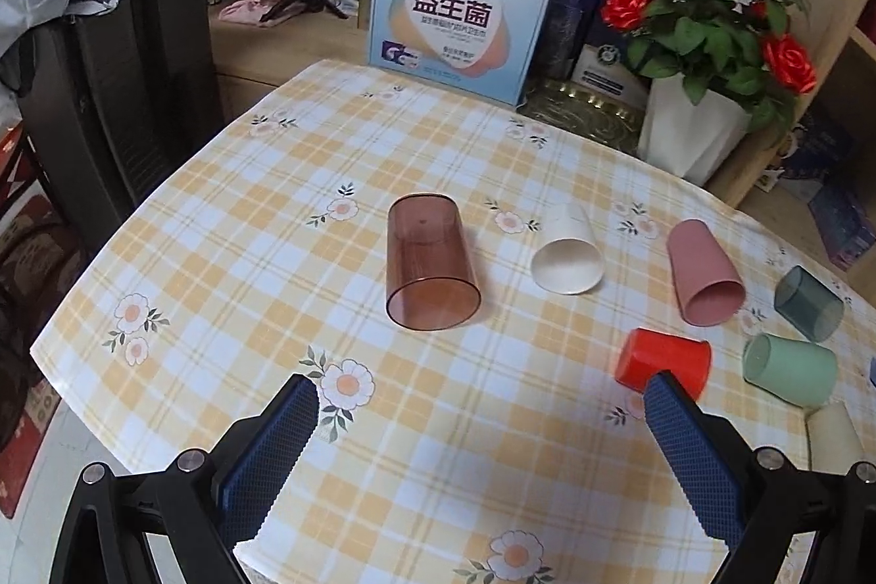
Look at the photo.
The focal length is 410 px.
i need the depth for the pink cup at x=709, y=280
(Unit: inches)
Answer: 13.5 in
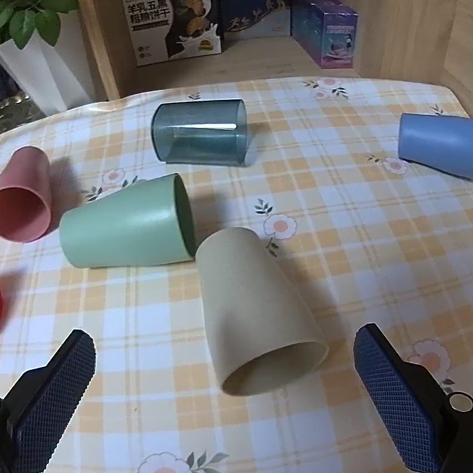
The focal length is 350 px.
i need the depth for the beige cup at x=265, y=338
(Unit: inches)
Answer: 7.1 in
